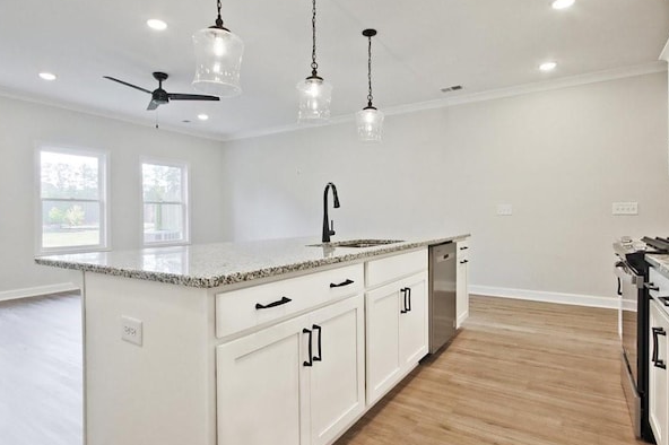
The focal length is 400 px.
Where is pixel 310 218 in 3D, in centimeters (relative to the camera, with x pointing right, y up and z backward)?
(-41, 7, -673)

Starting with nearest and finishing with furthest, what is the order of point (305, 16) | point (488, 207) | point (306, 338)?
point (306, 338), point (305, 16), point (488, 207)

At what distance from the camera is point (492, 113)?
504cm

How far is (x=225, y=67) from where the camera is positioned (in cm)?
215

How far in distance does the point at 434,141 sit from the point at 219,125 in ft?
12.3

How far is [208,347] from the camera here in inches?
45.5

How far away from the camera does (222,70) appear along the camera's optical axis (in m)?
2.14

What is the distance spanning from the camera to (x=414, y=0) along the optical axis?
2885mm

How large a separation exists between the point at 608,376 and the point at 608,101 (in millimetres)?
3200

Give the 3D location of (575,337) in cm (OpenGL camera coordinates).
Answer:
(204, -97, -336)

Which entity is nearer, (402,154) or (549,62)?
(549,62)

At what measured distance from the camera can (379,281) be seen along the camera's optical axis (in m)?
2.09

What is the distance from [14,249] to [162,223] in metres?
2.22

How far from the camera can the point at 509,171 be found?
16.2 feet

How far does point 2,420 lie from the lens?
204cm

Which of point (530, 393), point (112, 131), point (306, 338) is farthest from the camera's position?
point (112, 131)

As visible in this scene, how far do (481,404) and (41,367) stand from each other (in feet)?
9.58

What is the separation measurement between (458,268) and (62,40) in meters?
4.02

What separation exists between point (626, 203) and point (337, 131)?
3921 mm

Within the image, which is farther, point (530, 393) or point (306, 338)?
point (530, 393)

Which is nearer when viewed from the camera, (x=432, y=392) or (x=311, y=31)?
(x=432, y=392)

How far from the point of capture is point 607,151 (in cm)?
438

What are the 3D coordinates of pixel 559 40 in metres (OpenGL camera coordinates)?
(2.01, 1.63, -3.56)
